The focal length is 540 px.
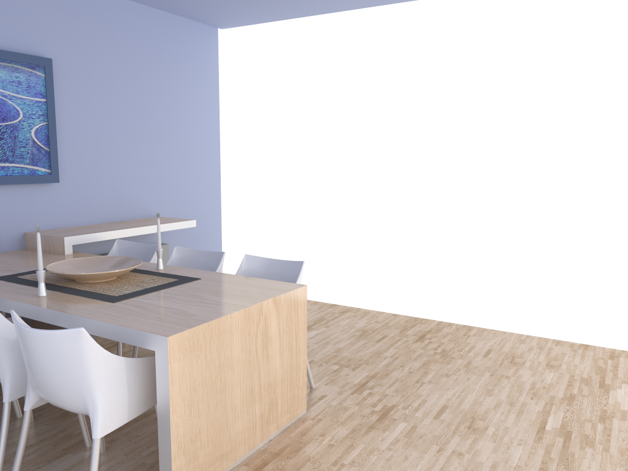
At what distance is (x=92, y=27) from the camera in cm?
431

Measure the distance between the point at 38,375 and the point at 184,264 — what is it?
167cm

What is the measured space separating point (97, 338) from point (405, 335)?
7.85 ft

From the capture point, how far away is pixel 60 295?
2.65 meters

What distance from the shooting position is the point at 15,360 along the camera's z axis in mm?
2300

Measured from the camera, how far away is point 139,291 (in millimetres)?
2729

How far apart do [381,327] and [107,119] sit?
2843mm

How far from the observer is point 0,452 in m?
2.26

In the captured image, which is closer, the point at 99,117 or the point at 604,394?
the point at 604,394

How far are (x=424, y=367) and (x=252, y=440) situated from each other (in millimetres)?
1505

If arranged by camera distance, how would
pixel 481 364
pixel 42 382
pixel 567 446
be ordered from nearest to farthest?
1. pixel 42 382
2. pixel 567 446
3. pixel 481 364

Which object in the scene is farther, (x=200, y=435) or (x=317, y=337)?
(x=317, y=337)

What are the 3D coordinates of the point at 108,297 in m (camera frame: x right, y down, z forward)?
(-0.98, 0.30, 2.61)

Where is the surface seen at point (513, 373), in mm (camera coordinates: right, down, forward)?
(1300, 903, 3552)

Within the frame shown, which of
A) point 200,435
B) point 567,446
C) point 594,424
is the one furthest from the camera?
point 594,424

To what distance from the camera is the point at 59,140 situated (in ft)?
13.6

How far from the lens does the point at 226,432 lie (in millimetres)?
2392

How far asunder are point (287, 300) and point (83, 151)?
8.30 ft

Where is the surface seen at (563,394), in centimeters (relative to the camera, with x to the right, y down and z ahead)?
(149, 95, 324)

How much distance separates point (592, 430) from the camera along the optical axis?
282 centimetres

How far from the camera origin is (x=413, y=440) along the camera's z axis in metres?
2.70

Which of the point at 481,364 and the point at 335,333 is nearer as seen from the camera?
the point at 481,364

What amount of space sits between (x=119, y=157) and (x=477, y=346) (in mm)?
3287
